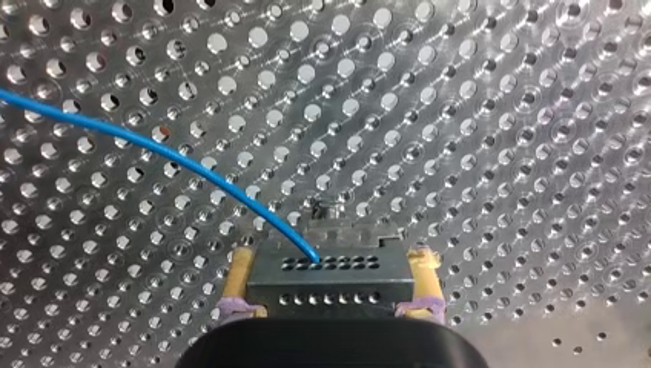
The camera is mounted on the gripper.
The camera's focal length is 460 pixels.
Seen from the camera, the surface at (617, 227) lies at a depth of 0.278 metres.
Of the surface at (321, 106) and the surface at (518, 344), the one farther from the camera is the surface at (518, 344).
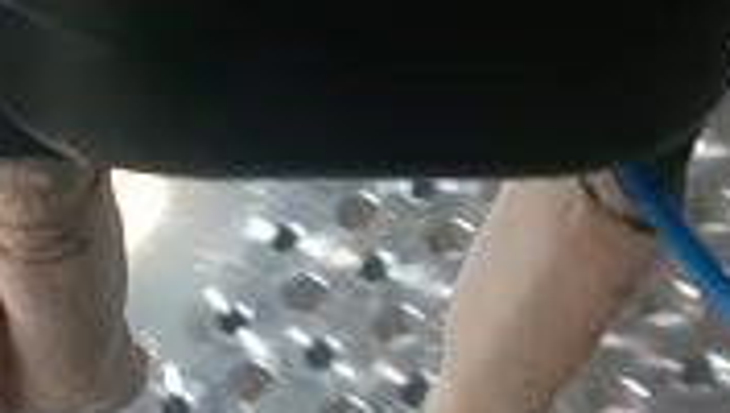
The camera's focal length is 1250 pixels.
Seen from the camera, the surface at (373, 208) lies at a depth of 0.241 metres.
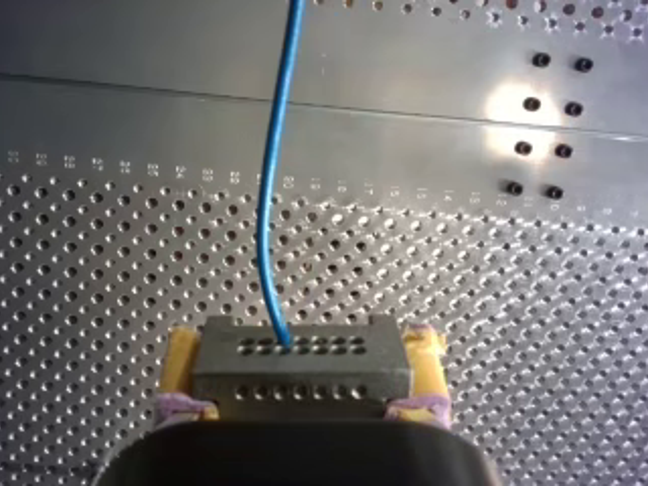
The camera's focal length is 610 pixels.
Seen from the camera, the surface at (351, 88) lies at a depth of 0.443 metres.
